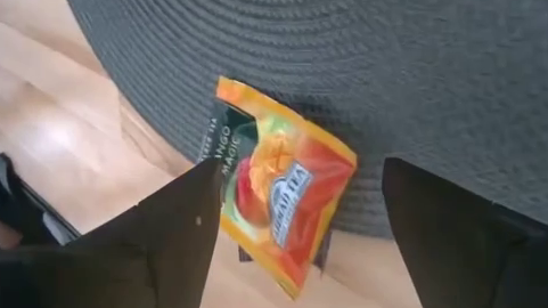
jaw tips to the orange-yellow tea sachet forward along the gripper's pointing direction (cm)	3
